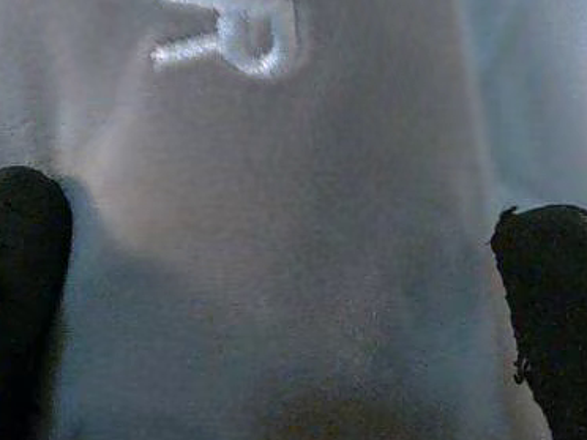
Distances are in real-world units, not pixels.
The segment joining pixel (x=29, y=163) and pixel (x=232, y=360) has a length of 4.5 centimeters.
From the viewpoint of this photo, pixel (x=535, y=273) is 9.4 centimeters away.
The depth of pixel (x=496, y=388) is 10.1 centimeters.
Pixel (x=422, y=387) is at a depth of 9.9 centimeters.
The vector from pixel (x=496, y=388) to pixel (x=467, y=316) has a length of 1.1 centimeters.
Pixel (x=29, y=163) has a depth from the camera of 9.9 centimeters.
